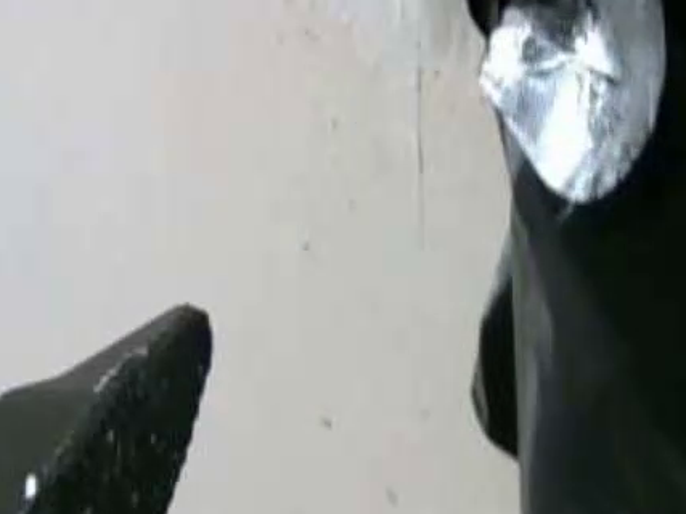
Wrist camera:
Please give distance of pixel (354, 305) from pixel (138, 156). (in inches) 4.9 inches.
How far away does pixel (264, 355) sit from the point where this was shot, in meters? 0.346 meters.
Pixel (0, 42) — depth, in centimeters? 41.0 centimeters.
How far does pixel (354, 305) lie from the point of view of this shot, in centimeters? 29.5 centimeters.
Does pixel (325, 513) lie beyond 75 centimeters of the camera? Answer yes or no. No.
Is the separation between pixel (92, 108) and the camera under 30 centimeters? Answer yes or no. No.
